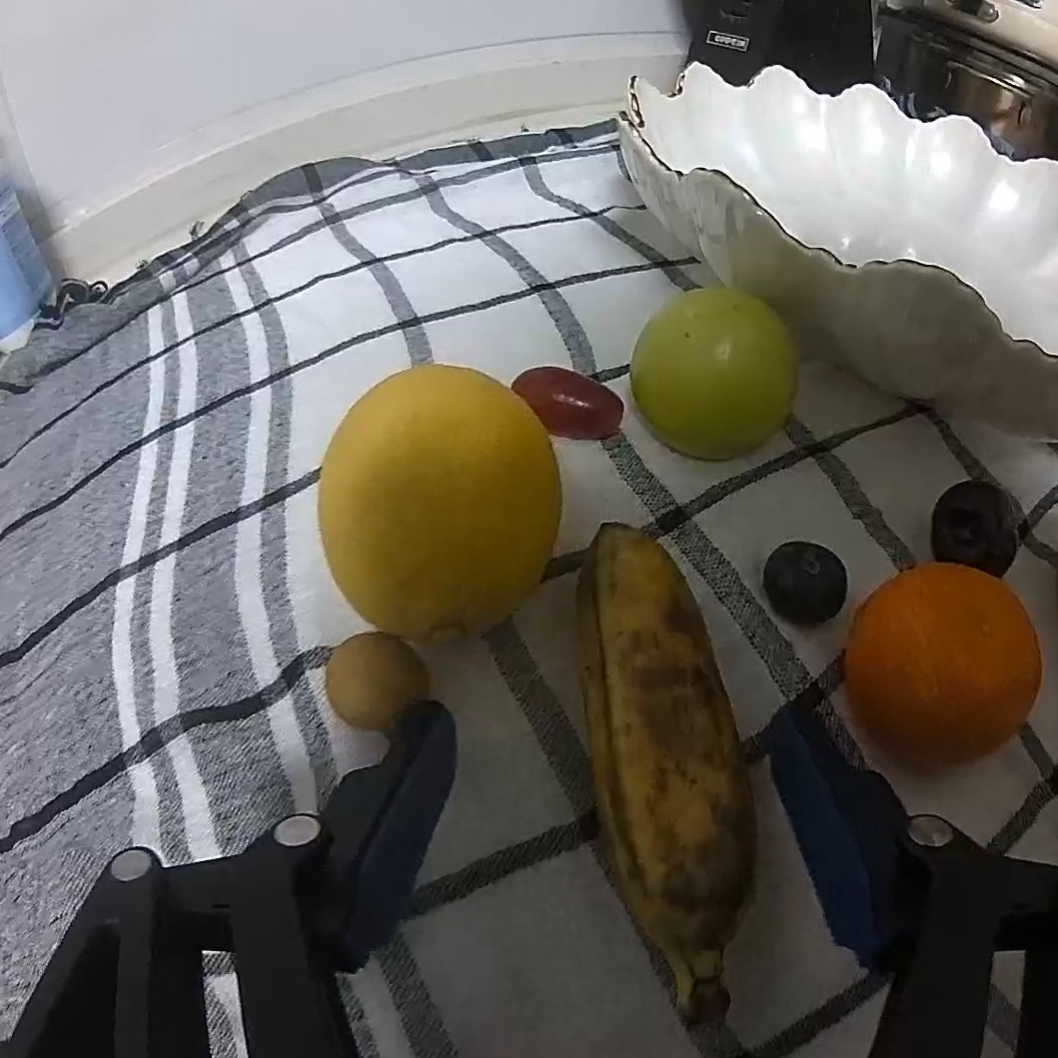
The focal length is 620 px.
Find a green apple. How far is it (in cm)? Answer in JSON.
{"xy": [713, 371], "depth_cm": 15.1}
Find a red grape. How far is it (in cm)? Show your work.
Pixel: (567, 401)
Opposite edges: (559, 438), (573, 369)
Size in pixels = √((573 − 559)² + (438 − 369)²) = 70 px
Physical size ≈ 2.1 cm
Distance from the camera = focal length × physical size / size in pixels = 620 × 2.1 / 70 = 18.6 cm
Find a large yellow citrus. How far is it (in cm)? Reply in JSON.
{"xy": [441, 499], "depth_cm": 11.0}
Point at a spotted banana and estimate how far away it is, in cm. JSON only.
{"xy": [665, 744], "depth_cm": 10.5}
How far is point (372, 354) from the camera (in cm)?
20.4
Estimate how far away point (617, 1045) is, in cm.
9.3
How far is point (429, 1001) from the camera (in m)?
0.096
